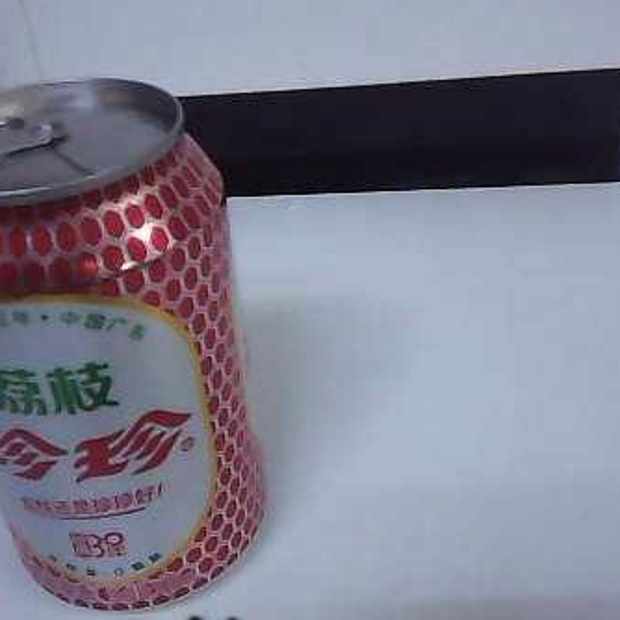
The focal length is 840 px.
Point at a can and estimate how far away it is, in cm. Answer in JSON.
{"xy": [64, 244], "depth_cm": 14.7}
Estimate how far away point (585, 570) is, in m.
0.206
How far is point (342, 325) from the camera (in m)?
0.294
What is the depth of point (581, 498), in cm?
22.4
